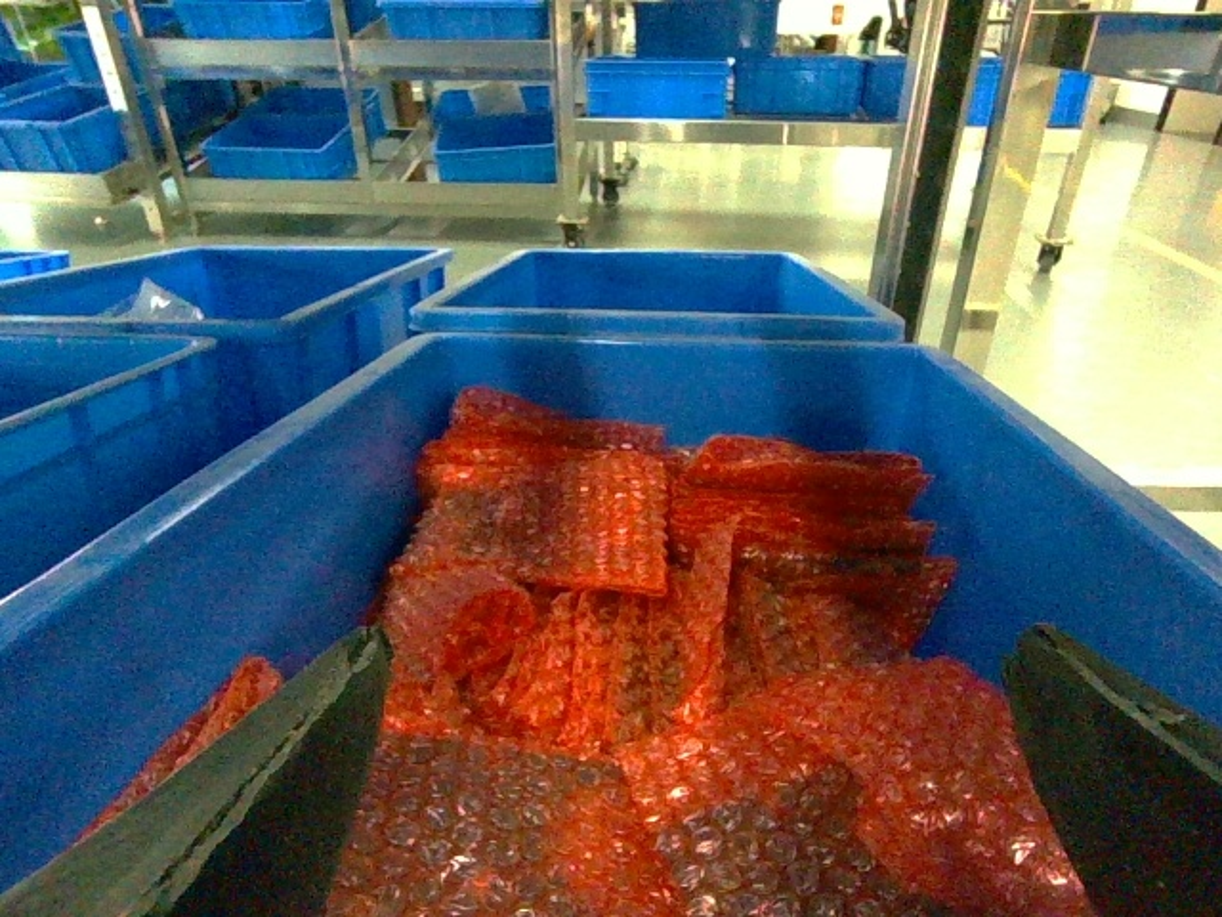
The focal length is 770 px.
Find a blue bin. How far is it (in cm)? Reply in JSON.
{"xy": [617, 295], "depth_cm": 97.0}
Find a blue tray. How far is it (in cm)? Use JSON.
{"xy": [1127, 568], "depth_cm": 26.9}
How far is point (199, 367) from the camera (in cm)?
51.0
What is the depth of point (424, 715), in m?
0.27
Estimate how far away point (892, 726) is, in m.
0.25
